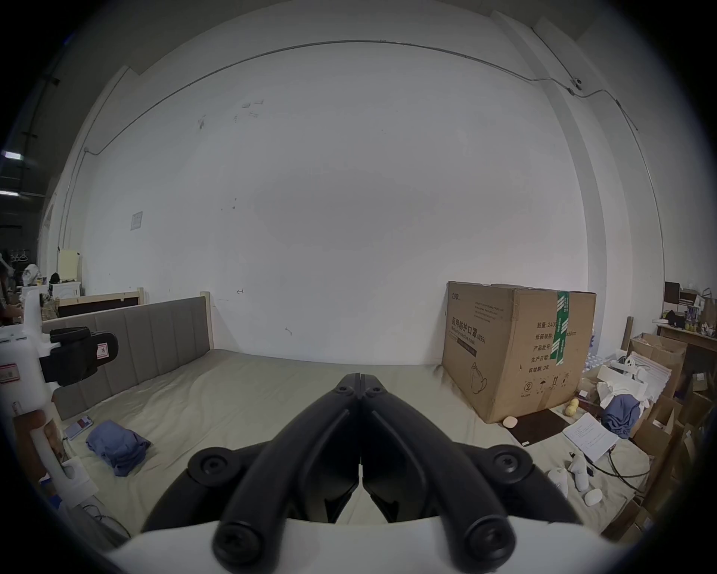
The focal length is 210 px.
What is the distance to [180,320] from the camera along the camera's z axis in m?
0.92

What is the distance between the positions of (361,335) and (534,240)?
1.32m

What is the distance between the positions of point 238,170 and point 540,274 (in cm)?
219.6

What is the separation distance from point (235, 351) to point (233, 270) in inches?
21.25

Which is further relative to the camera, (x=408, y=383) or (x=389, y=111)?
(x=389, y=111)

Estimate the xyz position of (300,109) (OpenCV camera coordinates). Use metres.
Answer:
(-0.417, -1.275, 1.137)

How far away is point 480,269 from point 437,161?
28.41 inches

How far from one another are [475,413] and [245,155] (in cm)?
195.8

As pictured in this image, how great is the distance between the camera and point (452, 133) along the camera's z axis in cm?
109.6

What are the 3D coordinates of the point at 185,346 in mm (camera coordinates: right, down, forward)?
(-1009, 347, 945)

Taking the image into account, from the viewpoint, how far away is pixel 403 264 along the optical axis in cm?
117.3

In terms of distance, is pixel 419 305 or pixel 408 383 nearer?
pixel 408 383

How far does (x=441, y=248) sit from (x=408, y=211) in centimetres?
28.8

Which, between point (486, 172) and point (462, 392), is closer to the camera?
point (462, 392)

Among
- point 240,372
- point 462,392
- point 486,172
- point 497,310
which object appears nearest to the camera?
point 497,310

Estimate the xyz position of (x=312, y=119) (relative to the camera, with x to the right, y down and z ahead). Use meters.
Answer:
(-0.311, -1.148, 1.139)

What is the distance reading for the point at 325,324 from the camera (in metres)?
1.21

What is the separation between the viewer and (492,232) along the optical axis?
1.12 metres

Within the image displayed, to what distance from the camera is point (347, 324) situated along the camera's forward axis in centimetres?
120.4

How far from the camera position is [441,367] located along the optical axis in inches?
44.41

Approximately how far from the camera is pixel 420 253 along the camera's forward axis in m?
1.17

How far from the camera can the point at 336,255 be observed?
3.889 feet

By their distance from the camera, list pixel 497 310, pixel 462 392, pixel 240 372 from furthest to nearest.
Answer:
1. pixel 240 372
2. pixel 462 392
3. pixel 497 310
